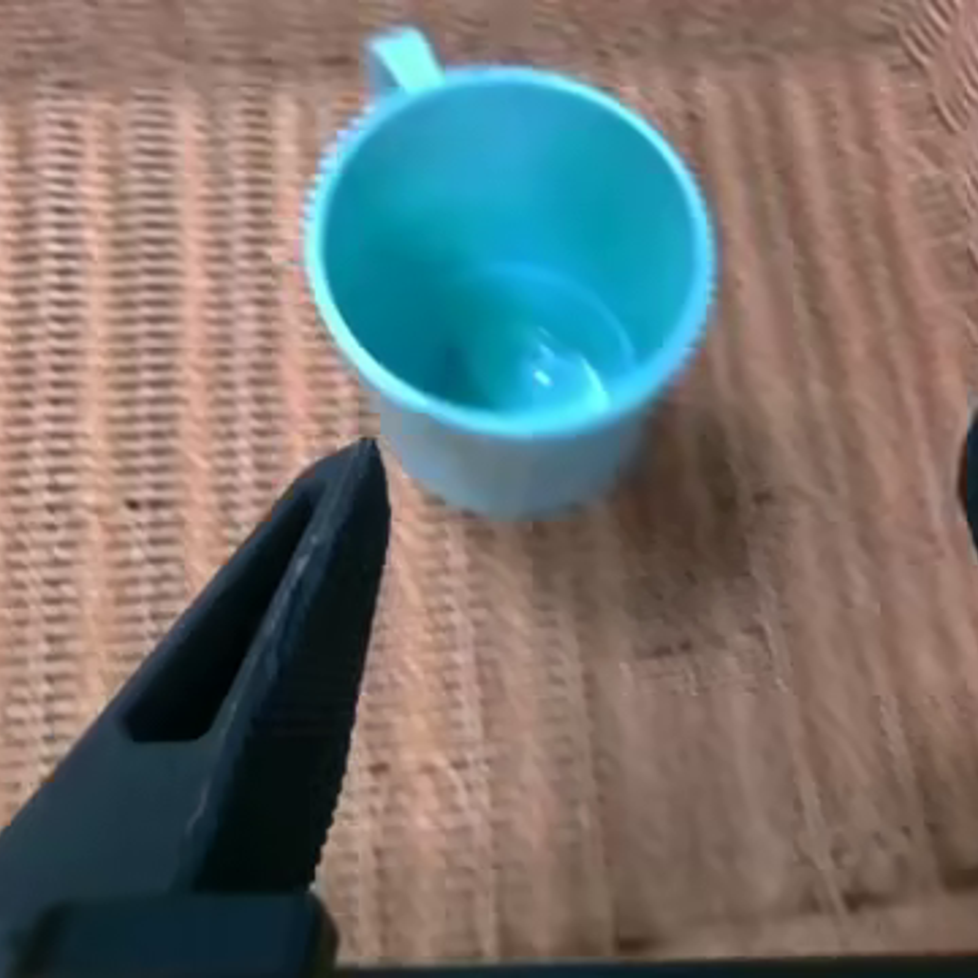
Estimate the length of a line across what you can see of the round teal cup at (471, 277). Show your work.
Physical span ~ 7.6 cm
Endpoints: (308, 219), (690, 355)
Span in pixels = sqrt((690 - 308)**2 + (355 - 219)**2) = 405 px
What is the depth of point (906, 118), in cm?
30.6
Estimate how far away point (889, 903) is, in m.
0.24
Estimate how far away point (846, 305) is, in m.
0.29
